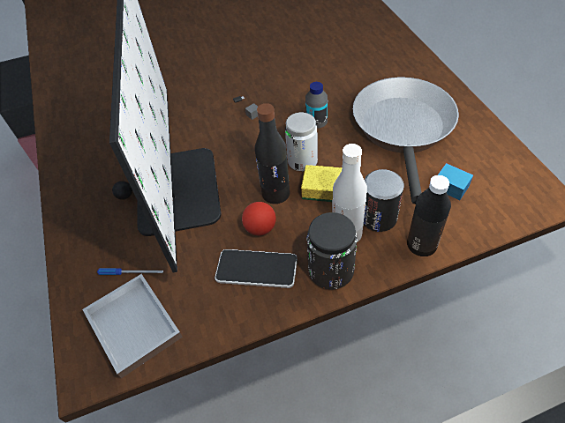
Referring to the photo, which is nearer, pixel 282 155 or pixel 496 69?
pixel 282 155

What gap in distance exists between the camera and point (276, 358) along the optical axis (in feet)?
5.241

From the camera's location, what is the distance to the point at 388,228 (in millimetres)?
943

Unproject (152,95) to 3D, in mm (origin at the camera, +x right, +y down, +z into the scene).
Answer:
(-246, -220, 925)

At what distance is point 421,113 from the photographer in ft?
3.769

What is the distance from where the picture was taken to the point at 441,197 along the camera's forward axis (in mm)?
793

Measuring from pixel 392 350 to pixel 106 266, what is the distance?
3.322ft

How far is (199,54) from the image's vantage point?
136.2 centimetres

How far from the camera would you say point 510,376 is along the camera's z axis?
4.927 ft

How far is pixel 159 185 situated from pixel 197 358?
0.981ft

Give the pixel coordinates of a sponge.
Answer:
(319,182)

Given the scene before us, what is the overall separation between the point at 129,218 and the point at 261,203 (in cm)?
29.0

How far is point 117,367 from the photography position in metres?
0.799

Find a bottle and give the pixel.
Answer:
(271, 158)

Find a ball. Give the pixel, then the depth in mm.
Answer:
(259, 218), 918 mm

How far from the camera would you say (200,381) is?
61.84 inches

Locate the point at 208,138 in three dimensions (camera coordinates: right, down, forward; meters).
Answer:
(-0.174, -0.172, 1.149)

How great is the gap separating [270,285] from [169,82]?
2.241ft

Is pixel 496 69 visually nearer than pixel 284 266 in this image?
No

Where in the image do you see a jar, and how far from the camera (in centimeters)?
(301, 141), 98.6 centimeters
